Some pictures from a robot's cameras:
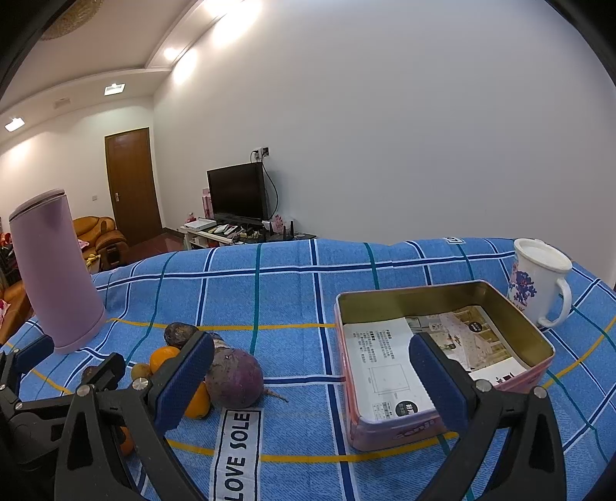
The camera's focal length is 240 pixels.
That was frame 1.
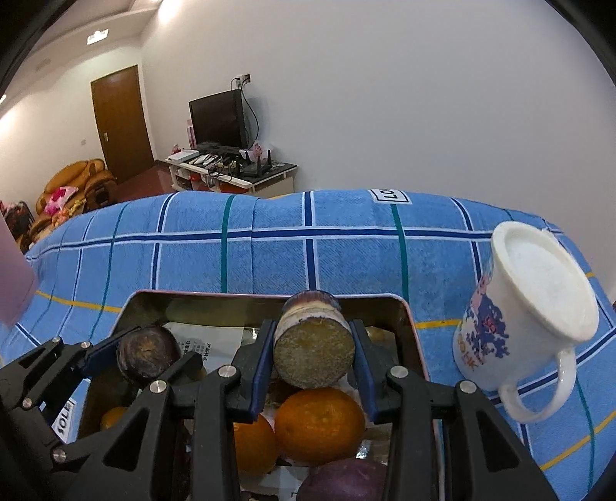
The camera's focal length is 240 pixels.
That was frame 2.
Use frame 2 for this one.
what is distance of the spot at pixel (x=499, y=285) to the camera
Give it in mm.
about 98 millimetres

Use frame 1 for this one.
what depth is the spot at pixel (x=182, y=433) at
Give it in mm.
about 138 millimetres

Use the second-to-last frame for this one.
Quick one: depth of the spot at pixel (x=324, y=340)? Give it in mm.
about 251 millimetres

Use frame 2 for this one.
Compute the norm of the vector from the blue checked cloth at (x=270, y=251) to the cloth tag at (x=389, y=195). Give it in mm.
about 123 millimetres

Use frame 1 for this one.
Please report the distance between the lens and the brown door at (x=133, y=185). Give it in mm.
about 3129 millimetres

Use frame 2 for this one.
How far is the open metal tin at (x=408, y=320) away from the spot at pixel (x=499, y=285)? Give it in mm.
about 59 millimetres

